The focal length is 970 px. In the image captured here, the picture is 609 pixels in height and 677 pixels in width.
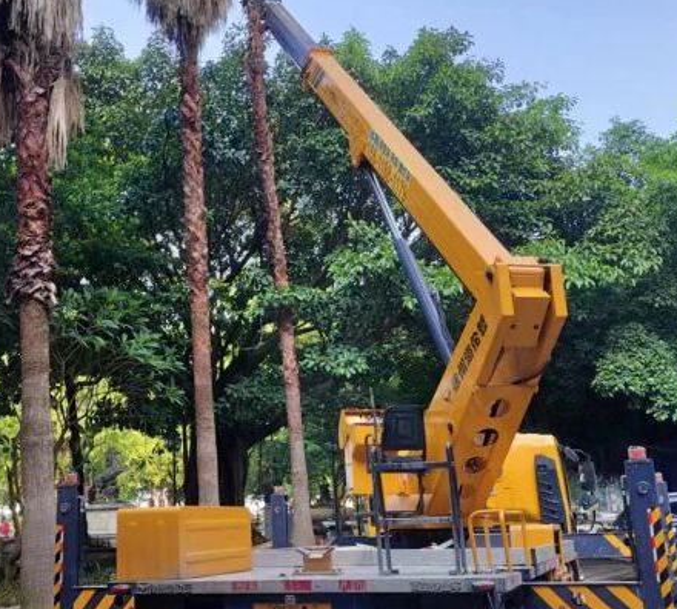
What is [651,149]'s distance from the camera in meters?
29.7

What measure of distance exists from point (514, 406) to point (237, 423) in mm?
16046

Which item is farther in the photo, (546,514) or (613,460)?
(613,460)

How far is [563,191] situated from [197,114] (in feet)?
29.2

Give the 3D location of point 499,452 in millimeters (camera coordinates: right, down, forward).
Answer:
(1318, 1222, 8193)

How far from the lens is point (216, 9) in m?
16.3

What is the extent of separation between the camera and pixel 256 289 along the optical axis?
64.3ft

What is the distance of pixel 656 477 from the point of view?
578 cm

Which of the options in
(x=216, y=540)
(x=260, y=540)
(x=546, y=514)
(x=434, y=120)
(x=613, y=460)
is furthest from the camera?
(x=613, y=460)

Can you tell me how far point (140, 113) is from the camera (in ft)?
77.7

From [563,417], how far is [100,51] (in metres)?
16.1

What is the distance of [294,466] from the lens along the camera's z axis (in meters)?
16.9

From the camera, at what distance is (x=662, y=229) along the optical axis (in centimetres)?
2325

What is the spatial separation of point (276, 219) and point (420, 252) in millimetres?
4420

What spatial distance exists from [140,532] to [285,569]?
102 cm

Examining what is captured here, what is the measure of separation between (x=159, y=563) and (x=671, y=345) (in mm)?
19057

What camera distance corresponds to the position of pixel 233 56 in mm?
22491

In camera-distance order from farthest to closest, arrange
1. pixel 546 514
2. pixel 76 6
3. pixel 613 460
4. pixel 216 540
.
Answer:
1. pixel 613 460
2. pixel 76 6
3. pixel 546 514
4. pixel 216 540

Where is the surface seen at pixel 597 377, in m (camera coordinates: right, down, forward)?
(5.64, 1.58, 21.78)

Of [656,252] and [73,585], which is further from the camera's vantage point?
[656,252]

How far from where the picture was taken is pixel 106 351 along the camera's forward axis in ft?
63.9

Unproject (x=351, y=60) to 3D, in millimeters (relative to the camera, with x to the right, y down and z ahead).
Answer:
(289, -5477, 21645)
